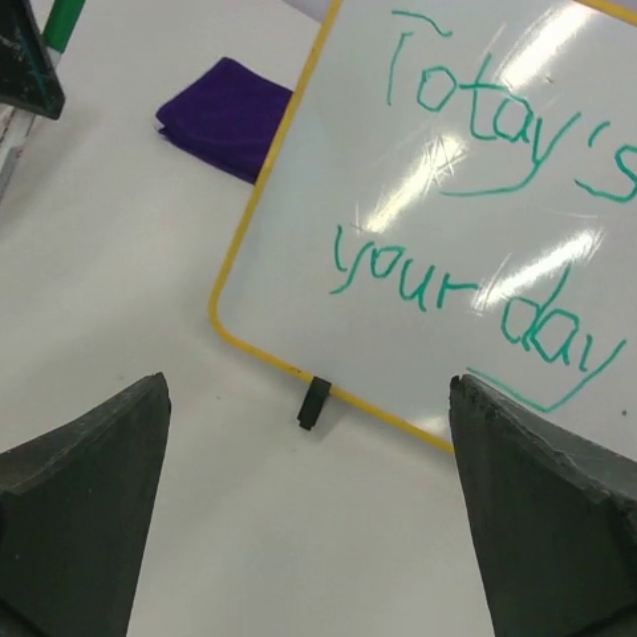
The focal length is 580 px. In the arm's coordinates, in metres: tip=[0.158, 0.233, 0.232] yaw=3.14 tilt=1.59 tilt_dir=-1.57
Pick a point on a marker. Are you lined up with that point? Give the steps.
Marker: at (21, 132)
Going straight down, the gripper lands at: (230, 604)
Offset right in the image ≈ -0.124 m
Offset up in the image ≈ 0.147 m
Image right, in the arm's axes = (cos(yaw), sin(yaw)) = (cos(3.14), sin(3.14)) = (-1.000, 0.002)
Image up, in the arm's axes = (-sin(yaw), cos(yaw)) = (-0.002, -1.000)
Move = offset right · image right + offset up · image up = -0.124 · (-1.000, 0.002) + 0.147 · (-0.002, -1.000) = (0.124, -0.147) m
Goal = tip + move = (0.158, 0.233) + (0.124, -0.147) = (0.282, 0.086) m
Distance to move = √(0.124² + (-0.147)²) = 0.192 m
Lined up (within 0.02 m)? 0.192 ≥ 0.02, so no
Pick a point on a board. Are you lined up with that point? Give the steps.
Board: at (562, 215)
Going straight down, the gripper lands at: (230, 604)
Offset right in the image ≈ 0.165 m
Offset up in the image ≈ 0.182 m
Image right, in the arm's axes = (cos(yaw), sin(yaw)) = (cos(3.14), sin(3.14)) = (-1.000, 0.002)
Image up, in the arm's axes = (-sin(yaw), cos(yaw)) = (-0.002, -1.000)
Move = offset right · image right + offset up · image up = 0.165 · (-1.000, 0.002) + 0.182 · (-0.002, -1.000) = (-0.165, -0.182) m
Goal = tip + move = (0.158, 0.233) + (-0.165, -0.182) = (-0.007, 0.051) m
Distance to move = √((-0.165)² + (-0.182)²) = 0.246 m
Lined up (within 0.02 m)? 0.246 ≥ 0.02, so no
